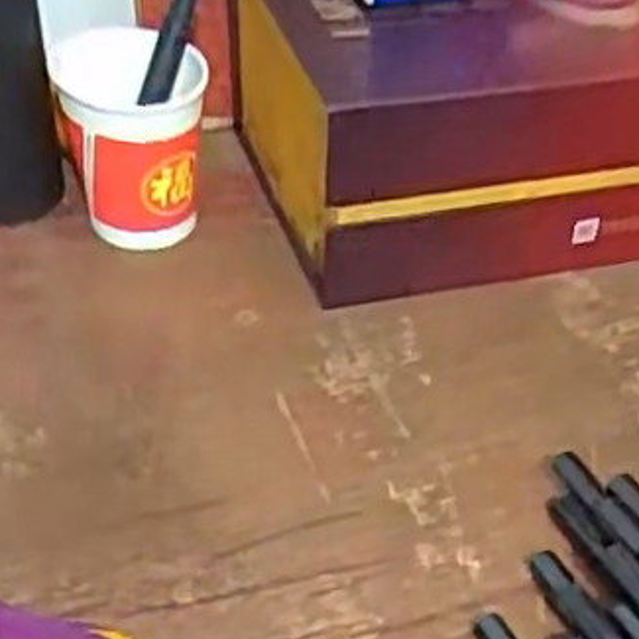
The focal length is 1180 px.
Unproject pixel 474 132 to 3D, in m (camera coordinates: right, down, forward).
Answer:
(0.071, -0.084, 0.546)

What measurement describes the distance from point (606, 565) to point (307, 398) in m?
0.165

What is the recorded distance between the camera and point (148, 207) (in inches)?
23.66

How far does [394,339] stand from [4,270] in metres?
0.193

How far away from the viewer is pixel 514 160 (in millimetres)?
563

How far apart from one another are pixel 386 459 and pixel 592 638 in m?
0.132

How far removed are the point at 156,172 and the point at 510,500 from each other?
229 mm

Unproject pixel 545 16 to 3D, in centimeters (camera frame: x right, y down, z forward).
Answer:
(11.4, -15.1, 60.9)

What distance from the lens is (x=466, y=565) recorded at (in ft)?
1.531

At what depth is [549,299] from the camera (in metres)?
0.602

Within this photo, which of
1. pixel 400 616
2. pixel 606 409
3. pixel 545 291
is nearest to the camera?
pixel 400 616

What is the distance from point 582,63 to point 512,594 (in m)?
0.252

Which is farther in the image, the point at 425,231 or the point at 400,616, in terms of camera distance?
the point at 425,231

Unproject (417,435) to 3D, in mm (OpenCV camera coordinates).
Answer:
(44, 51, 523)

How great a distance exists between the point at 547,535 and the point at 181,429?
0.546ft

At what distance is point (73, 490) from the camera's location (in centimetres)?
49.1

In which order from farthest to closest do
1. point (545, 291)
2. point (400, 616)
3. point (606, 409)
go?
point (545, 291) > point (606, 409) > point (400, 616)

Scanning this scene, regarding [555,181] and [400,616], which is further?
[555,181]

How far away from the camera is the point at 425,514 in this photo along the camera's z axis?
1.595ft

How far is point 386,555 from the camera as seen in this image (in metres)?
0.468

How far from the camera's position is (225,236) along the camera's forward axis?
0.641 m

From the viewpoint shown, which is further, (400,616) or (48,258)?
(48,258)

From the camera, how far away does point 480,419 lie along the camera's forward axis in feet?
1.742
